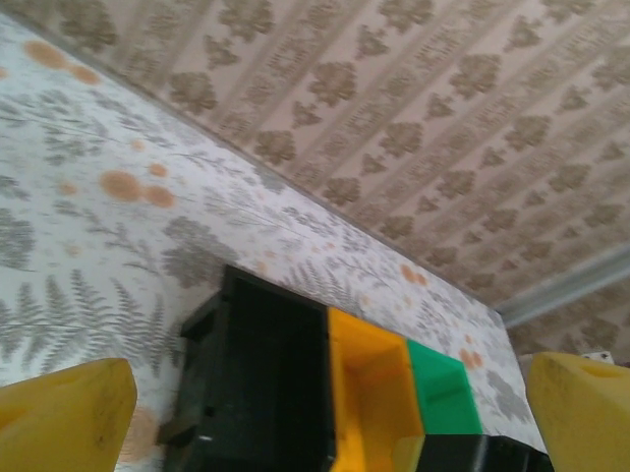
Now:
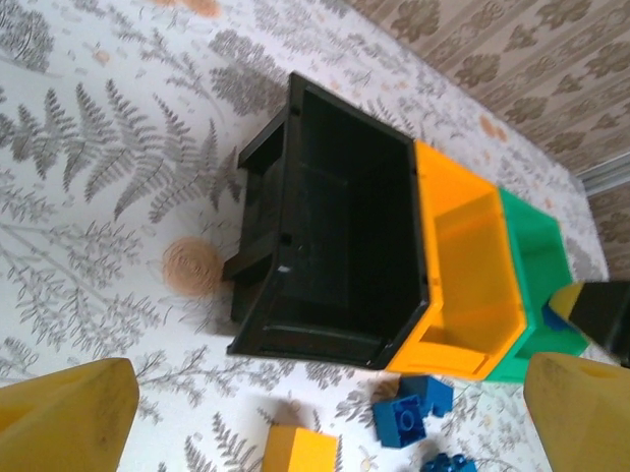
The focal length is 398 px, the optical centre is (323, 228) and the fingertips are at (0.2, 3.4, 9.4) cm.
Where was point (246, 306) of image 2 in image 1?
[176, 469]
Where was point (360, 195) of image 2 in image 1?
[285, 353]
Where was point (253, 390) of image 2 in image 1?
out of view
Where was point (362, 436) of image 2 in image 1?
out of view
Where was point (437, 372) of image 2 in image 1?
out of view
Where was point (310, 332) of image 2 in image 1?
out of view
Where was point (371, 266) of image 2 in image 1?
[292, 420]
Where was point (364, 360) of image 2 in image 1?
out of view
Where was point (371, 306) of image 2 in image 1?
[290, 460]
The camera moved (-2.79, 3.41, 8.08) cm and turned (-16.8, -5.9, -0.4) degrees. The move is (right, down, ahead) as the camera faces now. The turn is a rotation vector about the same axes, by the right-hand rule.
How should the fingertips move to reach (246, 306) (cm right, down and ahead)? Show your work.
Same point in image 1: (176, 469)
Lens distortion: small, but the shift is too small to rely on once the turn is undone
Estimated depth ≈ 24.5 cm
Right of the camera = (x - centre x) * depth / focal length = (246 - 323) * 24.5 / 398 = -4.7 cm
Down from the camera = (y - centre y) * depth / focal length = (306 - 228) * 24.5 / 398 = 4.8 cm
From the fingertips = (right, down, depth) - fingertips = (-4.7, 4.8, 24.5) - (0.2, 3.4, 9.4) = (-4.9, 1.4, 15.1) cm
Between the fingers? no
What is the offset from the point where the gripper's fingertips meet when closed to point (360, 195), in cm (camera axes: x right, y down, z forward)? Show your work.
Same point in image 1: (285, 353)
Lens distortion: small
Corrected for the turn = (285, 353) rotated by (16.8, 5.9, 0.4) degrees = (327, 232)
Parallax in y = 232 - 195 = 37 px
Pixels from centre = 232 - 228 = 4 px
Depth = (focal length * move down - pixels from centre * move ahead) / parallax = (398 * 3.41 - 4 * 8.08) / 37 = (1357.18 - 32.32) / 37 = 1324.86 / 37 = 35.8 cm
Right of the camera = (x - centre x) * depth / focal length = (360 - 323) * 35.8 / 398 = 3.3 cm
Down from the camera = (y - centre y) * depth / focal length = (195 - 228) * 35.8 / 398 = -3.0 cm
From the fingertips = (right, down, depth) - fingertips = (3.3, -3.0, 35.8) - (0.2, 3.4, 9.4) = (3.1, -6.4, 26.4) cm
Between the fingers? no
